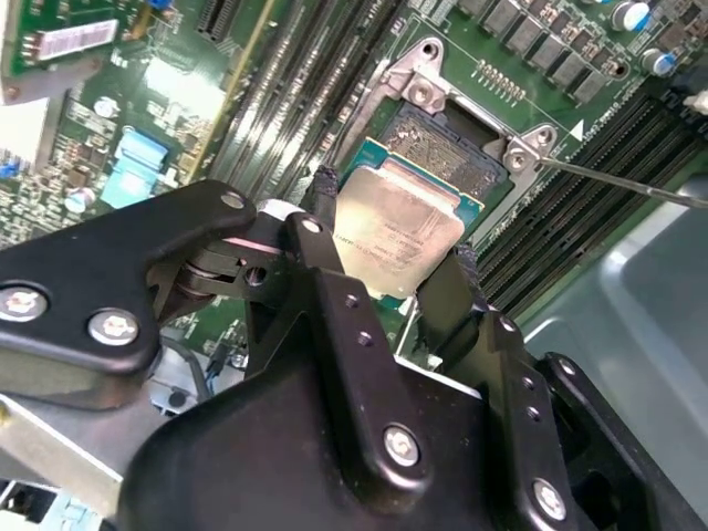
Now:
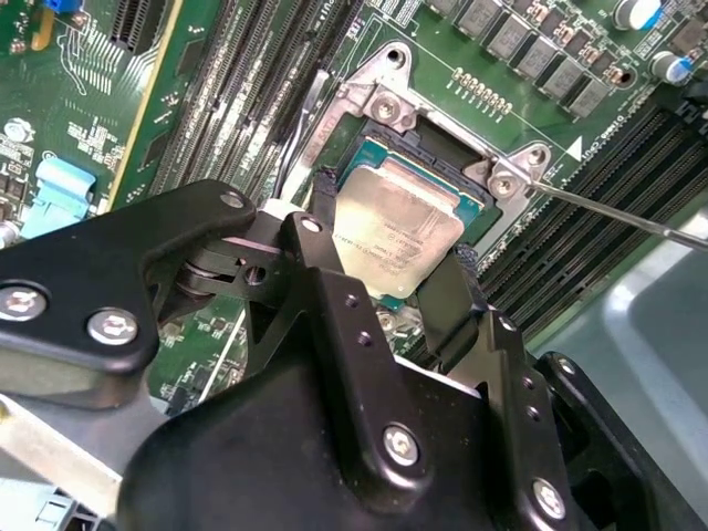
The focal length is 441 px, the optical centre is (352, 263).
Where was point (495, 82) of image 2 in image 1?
[511, 72]
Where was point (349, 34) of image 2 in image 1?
[392, 30]
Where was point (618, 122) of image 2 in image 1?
[614, 108]
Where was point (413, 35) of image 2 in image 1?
[445, 32]
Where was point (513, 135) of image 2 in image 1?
[526, 118]
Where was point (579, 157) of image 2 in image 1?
[580, 138]
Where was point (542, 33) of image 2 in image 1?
[552, 32]
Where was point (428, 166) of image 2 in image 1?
[450, 147]
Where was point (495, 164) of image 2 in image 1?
[509, 142]
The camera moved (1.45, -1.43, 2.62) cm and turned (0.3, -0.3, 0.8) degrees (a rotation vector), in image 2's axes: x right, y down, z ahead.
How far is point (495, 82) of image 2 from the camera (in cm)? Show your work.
In image 1: (511, 72)
Lens distortion: small
Without the rotation = (511, 72) rotated by (-0.3, 0.3, -0.8) degrees = (511, 72)
Parallax in x = 511 − 495 = 16 px
Pixels from centre = 511 − 352 = 159 px
Depth = (focal length × move right − pixels from centre × move ahead) / parallax = (441 × 1.45 − 159 × 2.62) / 16 = (639.45 − 416.58) / 16 = 222.87 / 16 = 13.9 cm
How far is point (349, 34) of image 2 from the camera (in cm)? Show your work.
In image 1: (392, 30)
Lens distortion: small
Without the rotation = (392, 30) rotated by (-0.3, 0.3, -0.8) degrees = (391, 32)
Parallax in x = 391 − 349 = 42 px
Pixels from centre = 391 − 352 = 39 px
Depth = (focal length × move right − pixels from centre × move ahead) / parallax = (441 × 1.45 − 39 × 2.62) / 42 = (639.45 − 102.18) / 42 = 537.27 / 42 = 12.8 cm
